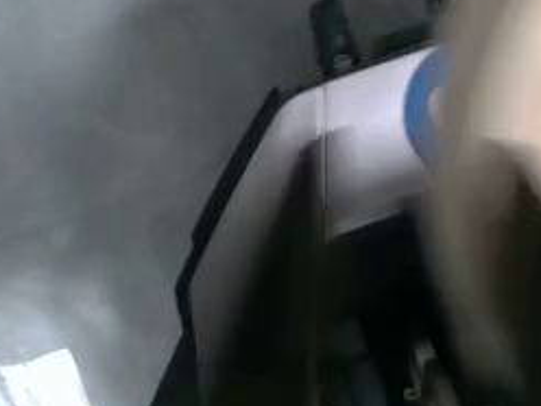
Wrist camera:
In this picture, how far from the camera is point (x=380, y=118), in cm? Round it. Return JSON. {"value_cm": 45}
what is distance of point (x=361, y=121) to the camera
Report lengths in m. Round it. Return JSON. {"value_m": 0.45}
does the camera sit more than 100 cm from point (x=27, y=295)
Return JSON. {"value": false}
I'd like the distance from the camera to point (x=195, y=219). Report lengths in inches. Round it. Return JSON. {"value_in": 28}
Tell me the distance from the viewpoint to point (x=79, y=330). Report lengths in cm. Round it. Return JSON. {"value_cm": 75}
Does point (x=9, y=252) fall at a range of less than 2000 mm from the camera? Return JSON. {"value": true}
